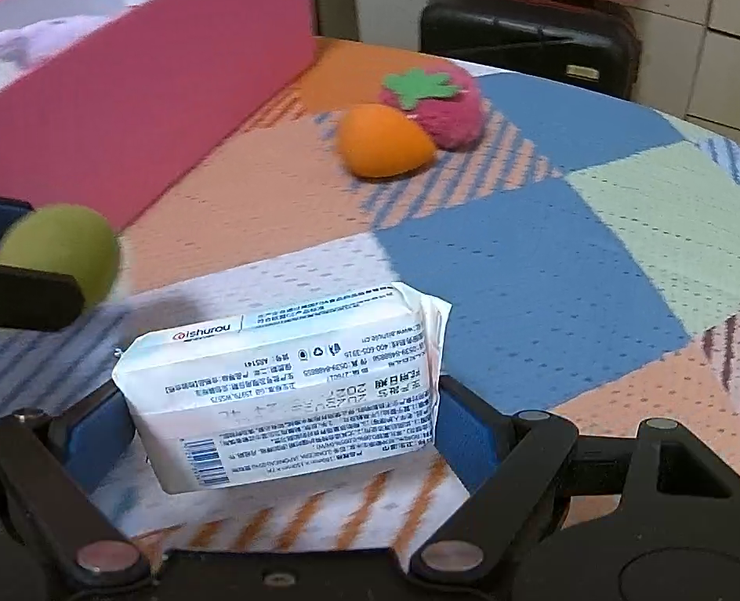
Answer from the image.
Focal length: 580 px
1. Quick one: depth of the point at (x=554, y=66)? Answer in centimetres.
about 81.5 centimetres
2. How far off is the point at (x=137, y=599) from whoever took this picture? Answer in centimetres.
about 4.9 centimetres
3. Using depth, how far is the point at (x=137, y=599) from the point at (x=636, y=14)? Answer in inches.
about 44.5 inches
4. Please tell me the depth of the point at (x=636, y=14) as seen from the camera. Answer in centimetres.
about 89.6 centimetres
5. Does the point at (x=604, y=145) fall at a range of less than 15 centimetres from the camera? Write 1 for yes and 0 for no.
0
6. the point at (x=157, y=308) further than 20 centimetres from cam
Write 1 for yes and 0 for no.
1
